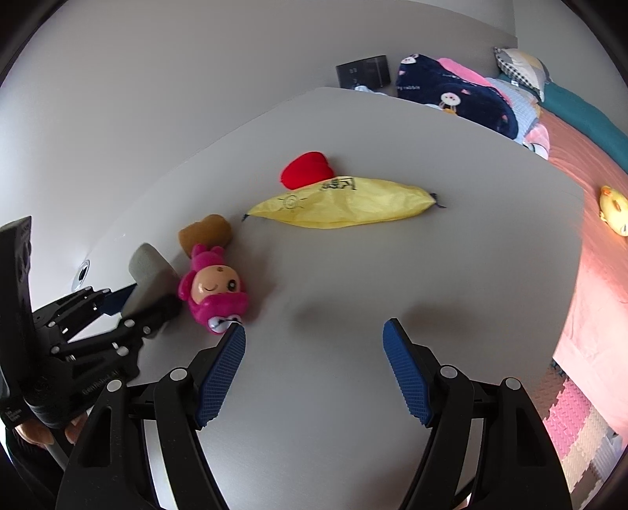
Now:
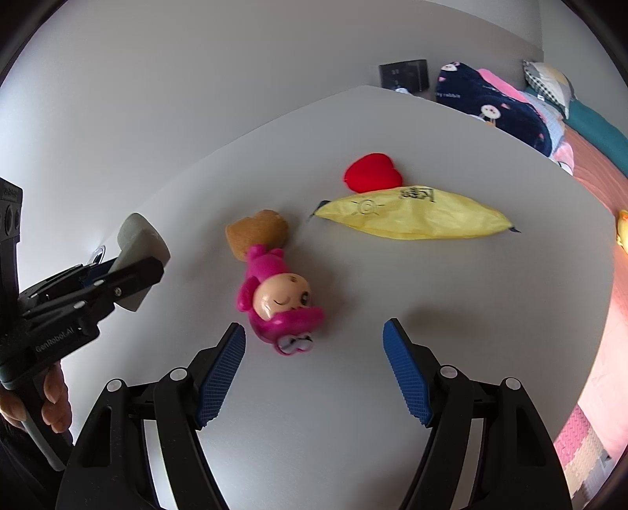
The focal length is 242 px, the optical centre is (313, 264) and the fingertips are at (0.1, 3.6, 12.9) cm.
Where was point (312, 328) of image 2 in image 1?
[239, 310]
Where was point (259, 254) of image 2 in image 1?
[199, 252]
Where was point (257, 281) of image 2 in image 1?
[195, 273]
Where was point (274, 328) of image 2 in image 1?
[202, 310]
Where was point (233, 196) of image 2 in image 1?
[188, 207]
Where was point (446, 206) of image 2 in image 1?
[367, 192]
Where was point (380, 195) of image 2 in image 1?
[304, 190]
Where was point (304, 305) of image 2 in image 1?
[231, 290]
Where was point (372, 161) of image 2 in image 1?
[305, 159]
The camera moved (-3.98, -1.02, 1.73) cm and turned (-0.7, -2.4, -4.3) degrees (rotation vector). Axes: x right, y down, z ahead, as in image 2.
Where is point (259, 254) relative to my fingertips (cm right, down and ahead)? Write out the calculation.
Match in image 1: (199, 252)
Lens distortion: too large to triangulate
Estimated depth ~ 14.6 cm
Right of the camera = (x - centre x) * depth / focal length = (259 - 313) * 14.6 / 242 = -3.3 cm
Down from the camera = (y - centre y) * depth / focal length = (254 - 264) * 14.6 / 242 = -0.6 cm
Offset = (right, down, depth) - fingertips = (-3.3, -0.6, 14.6) - (0.1, 3.6, 12.9) = (-3.4, -4.2, 1.7) cm
Would the fingertips close on that exact spot? no
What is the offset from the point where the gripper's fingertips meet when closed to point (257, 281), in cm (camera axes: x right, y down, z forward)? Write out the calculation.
Match in image 1: (195, 273)
Lens distortion: too large to triangulate
Estimated depth ~ 12.9 cm
Right of the camera = (x - centre x) * depth / focal length = (257 - 313) * 12.9 / 242 = -3.0 cm
Down from the camera = (y - centre y) * depth / focal length = (281 - 264) * 12.9 / 242 = 0.9 cm
Offset = (right, down, depth) - fingertips = (-3.0, 0.9, 12.9) - (0.1, 3.6, 12.9) = (-3.1, -2.7, 0.0) cm
Would the fingertips close on that exact spot? no
